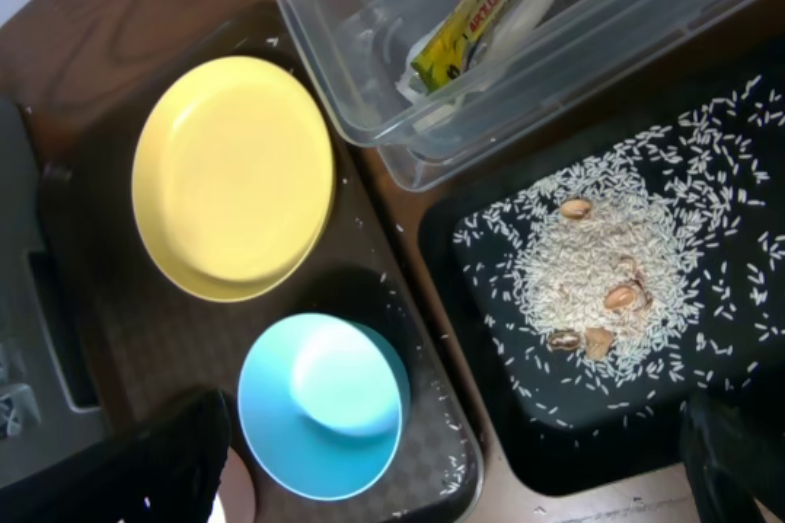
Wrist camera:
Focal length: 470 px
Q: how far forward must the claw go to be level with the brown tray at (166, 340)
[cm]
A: 25.7 centimeters.
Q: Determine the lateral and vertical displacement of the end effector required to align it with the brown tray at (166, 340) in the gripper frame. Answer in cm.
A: Left: 23.9 centimeters; down: 15.5 centimeters.
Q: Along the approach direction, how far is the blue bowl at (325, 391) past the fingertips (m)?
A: 0.204 meters.
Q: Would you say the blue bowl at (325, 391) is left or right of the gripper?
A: Left.
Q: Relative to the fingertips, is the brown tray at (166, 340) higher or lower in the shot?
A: Higher.
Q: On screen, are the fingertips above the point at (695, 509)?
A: Yes.
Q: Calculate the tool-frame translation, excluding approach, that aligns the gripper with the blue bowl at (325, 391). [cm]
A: Left: 9.2 centimeters; down: 16.2 centimeters.
